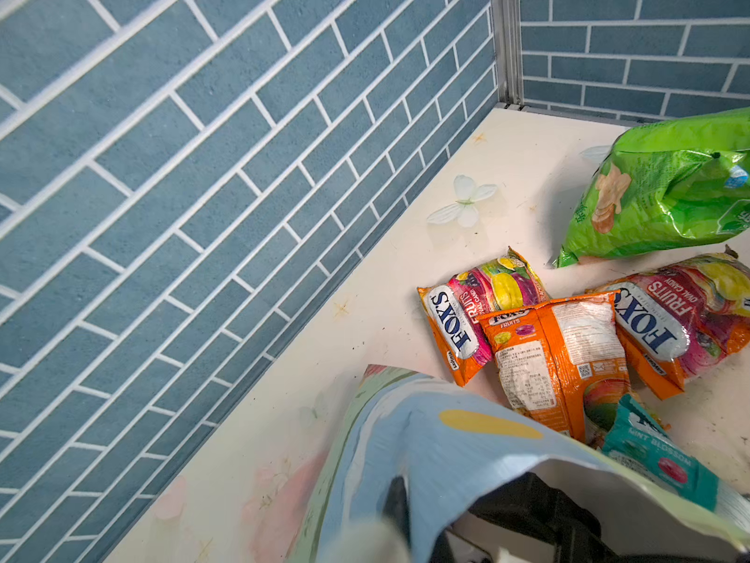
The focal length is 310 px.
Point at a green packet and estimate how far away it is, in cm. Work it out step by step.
Location: (683, 186)
Opposite edges: (677, 119), (696, 245)
Size in pixels = sqrt((696 - 677)^2 + (245 - 119)^2) = 127 px
Actual size ≈ 11.4 cm
Distance = focal length * actual size / size in pixels = 310 * 11.4 / 127 = 27.8 cm
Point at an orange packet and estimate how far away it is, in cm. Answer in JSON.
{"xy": [555, 343], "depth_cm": 30.1}
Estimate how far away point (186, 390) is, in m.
0.437
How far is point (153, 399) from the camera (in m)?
0.410
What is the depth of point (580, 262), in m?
0.383
